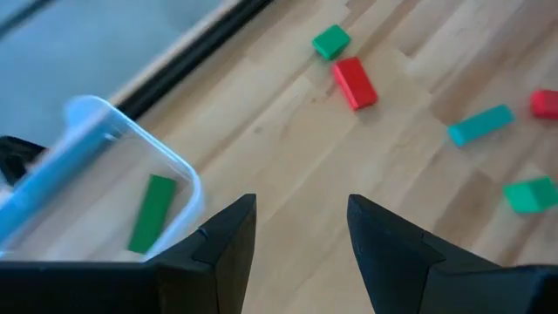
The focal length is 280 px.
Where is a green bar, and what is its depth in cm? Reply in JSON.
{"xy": [154, 212], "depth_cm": 28.1}
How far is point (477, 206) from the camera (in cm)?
31.2
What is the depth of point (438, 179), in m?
0.32
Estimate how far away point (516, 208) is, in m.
0.30
